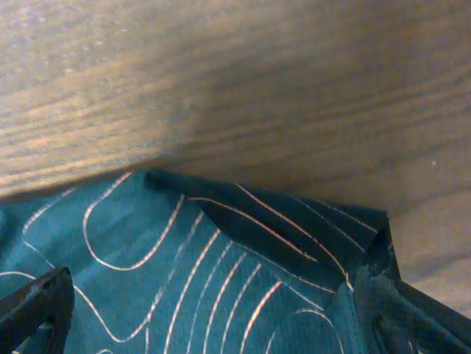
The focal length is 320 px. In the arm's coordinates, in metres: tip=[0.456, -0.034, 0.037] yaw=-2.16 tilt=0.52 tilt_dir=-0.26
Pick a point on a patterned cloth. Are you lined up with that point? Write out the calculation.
Patterned cloth: pixel (219, 266)
Going straight down, the gripper lands at: (229, 262)
Error right in the image ≈ -0.005 m
Error up in the image ≈ -0.002 m
Image right, in the arm's axes = (cos(yaw), sin(yaw)) = (cos(-2.16), sin(-2.16)) = (-0.556, -0.831)
Image up, in the arm's axes = (-sin(yaw), cos(yaw)) = (0.831, -0.556)
Move = error right × image right + error up × image up = -0.005 × (-0.556, -0.831) + (-0.002) × (0.831, -0.556) = (0.001, 0.005) m
Goal = tip + move = (0.456, -0.034) + (0.001, 0.005) = (0.457, -0.029) m
Length of the move = √(0.001² + 0.005²) = 0.005 m
Lined up (within 0.02 m)? 0.005 < 0.02, so yes
